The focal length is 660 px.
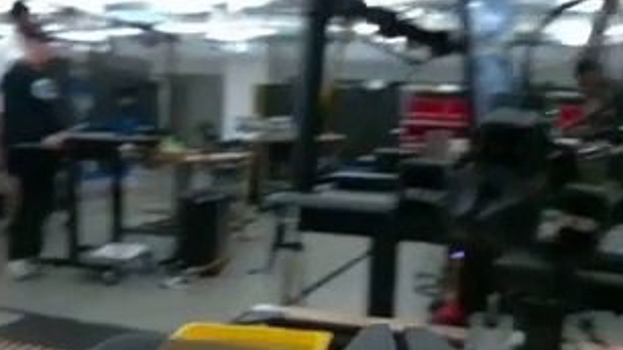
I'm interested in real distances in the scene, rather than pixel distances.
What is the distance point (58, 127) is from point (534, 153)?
4.220 m

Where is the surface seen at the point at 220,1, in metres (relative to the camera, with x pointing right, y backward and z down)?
(-0.651, -4.963, -1.250)

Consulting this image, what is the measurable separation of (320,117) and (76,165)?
3.581 meters

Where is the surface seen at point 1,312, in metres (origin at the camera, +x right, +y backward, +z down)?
(-1.689, -3.594, 0.753)

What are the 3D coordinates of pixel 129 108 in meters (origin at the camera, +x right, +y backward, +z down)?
(-1.223, -4.564, -0.435)

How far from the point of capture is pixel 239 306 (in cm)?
377.2

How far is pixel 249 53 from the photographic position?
5026 millimetres

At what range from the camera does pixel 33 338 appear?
3.195 meters

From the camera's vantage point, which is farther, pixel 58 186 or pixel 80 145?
pixel 58 186

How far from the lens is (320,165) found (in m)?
1.270

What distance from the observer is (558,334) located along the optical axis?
712 mm

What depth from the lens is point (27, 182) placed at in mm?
4318

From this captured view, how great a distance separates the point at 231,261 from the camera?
15.708 feet

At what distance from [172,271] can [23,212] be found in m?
1.024

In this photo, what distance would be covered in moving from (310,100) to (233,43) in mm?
3933

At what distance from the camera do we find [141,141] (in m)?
4.543

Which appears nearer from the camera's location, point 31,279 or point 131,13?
point 31,279

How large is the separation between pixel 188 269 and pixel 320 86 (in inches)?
133.55

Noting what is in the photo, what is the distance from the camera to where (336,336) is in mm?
810

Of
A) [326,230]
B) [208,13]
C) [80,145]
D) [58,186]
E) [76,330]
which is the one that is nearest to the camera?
[326,230]

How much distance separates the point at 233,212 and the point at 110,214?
0.982 meters

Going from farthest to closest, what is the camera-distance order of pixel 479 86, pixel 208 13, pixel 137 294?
pixel 208 13 → pixel 137 294 → pixel 479 86

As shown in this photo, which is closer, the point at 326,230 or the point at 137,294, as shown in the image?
the point at 326,230
